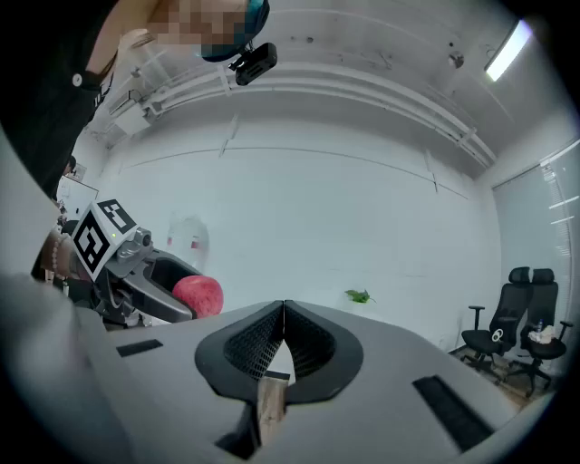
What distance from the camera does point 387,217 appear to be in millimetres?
1085

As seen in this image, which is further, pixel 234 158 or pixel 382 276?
pixel 234 158

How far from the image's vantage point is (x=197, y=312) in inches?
5.38

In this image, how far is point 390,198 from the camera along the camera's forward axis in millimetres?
1120

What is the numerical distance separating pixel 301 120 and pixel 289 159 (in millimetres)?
634

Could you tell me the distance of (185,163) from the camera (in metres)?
1.326

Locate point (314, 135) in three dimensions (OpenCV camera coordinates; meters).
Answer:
(0.261, -1.058, 1.302)

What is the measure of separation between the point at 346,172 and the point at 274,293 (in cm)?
125.1

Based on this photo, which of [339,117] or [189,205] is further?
[339,117]

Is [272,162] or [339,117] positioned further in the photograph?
[339,117]

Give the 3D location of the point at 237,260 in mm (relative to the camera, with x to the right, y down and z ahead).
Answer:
(-431, 235, 1075)

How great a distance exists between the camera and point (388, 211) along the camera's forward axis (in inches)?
43.15

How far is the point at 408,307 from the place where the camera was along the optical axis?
2.980 ft

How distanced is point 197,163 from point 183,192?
0.379 m

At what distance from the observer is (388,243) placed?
3.419 feet

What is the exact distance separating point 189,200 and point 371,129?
7.379 ft

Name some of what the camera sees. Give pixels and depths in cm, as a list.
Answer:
- apple (198,296): 14.7 cm

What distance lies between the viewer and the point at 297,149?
1269mm
